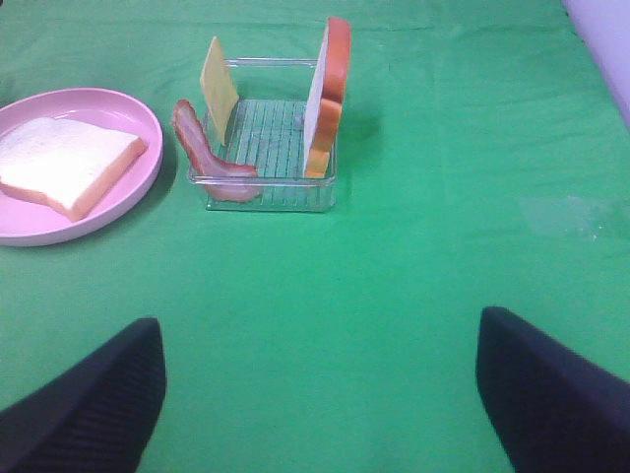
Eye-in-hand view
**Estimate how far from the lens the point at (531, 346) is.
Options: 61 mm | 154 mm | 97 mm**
97 mm

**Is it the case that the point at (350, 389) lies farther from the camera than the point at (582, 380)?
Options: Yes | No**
Yes

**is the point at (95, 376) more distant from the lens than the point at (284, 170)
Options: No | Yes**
No

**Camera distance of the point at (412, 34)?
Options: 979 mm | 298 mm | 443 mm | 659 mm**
659 mm

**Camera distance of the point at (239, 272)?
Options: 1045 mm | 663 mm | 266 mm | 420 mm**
420 mm

